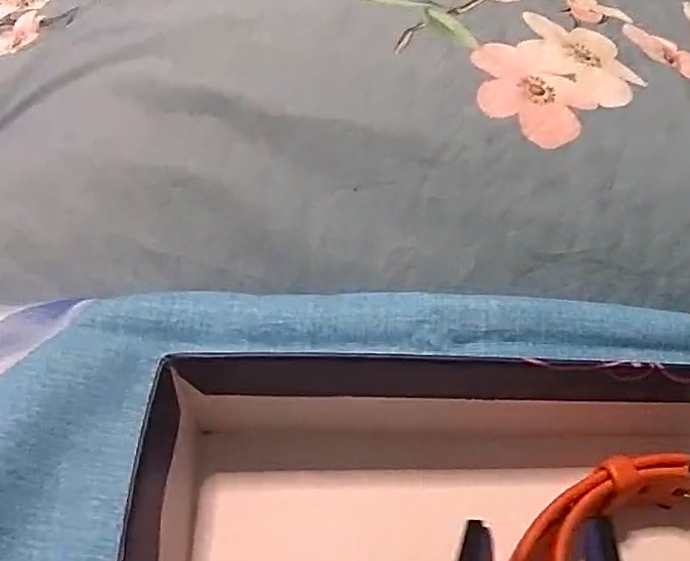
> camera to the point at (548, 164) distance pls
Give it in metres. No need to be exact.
0.32 m or so.
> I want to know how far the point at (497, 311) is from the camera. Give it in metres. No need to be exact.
About 0.16 m from the camera.
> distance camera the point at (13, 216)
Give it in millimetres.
Somewhere near 295 mm.
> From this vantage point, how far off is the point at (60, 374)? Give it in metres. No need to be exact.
That's 0.15 m.
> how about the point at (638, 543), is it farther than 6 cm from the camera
yes
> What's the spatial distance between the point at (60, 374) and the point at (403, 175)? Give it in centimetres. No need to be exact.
20 cm or so.
